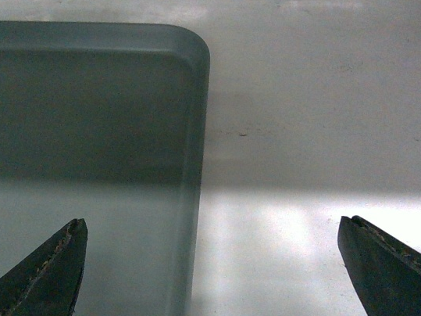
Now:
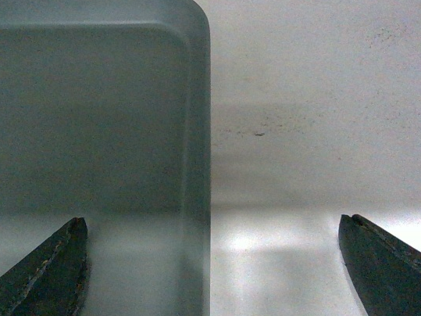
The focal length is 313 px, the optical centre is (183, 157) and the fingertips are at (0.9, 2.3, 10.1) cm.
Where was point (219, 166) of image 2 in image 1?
[210, 158]
